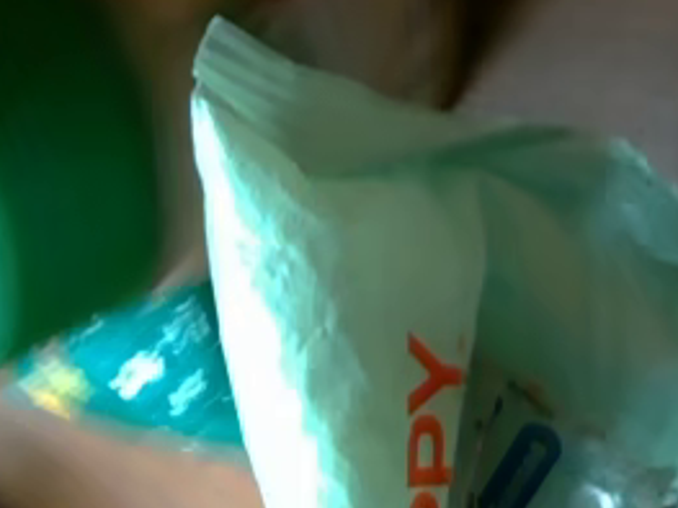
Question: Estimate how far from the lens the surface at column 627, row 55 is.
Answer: Estimated at 119 millimetres.

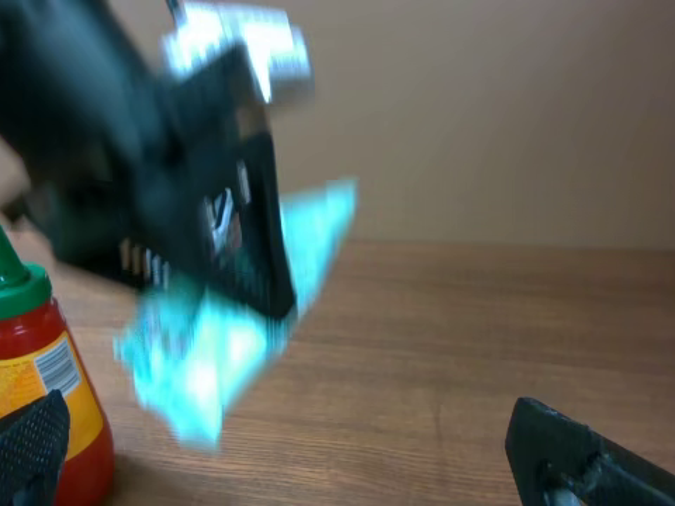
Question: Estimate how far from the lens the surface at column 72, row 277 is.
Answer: Estimated at 519 millimetres.

